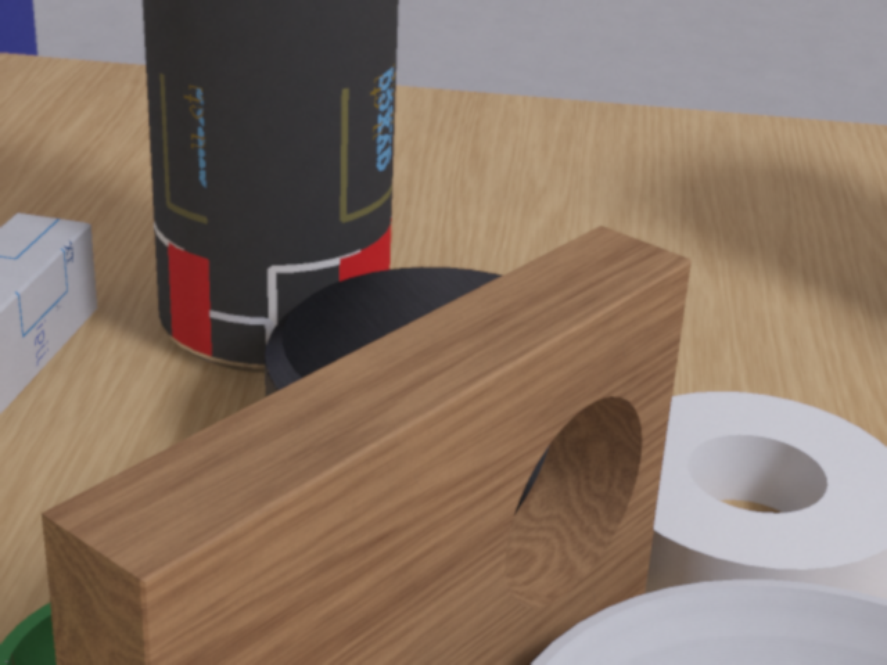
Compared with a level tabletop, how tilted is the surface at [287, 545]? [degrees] 90
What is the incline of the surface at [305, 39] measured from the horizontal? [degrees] 90
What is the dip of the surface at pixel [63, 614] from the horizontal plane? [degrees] 90
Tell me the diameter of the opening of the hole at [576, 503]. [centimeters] 4.4
